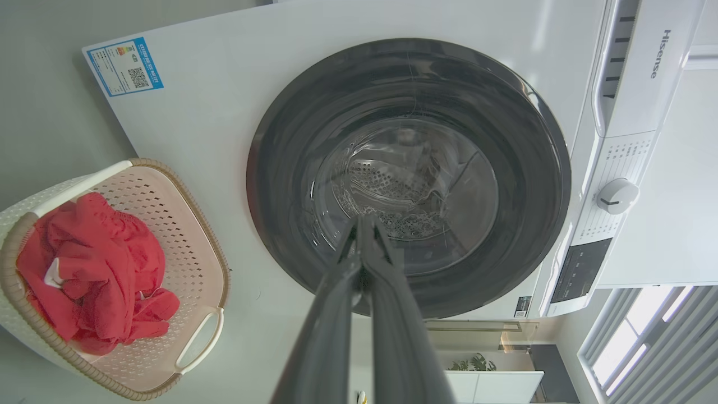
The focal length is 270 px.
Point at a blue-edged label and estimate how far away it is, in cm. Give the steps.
Location: (123, 63)
Endpoints: (118, 42), (131, 92)
Span in the image = √((131 − 118)² + (92 − 42)²) = 52 px
Physical span ≈ 6.9 cm
Depth = focal length × physical span ÷ span in the image = 270 × 6.9 ÷ 52 = 35.8 cm
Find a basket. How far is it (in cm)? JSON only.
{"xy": [138, 371], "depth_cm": 38.1}
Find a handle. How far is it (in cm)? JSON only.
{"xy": [180, 369], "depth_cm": 39.9}
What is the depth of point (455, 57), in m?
0.31
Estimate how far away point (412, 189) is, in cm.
47.4
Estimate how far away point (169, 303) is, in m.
0.46
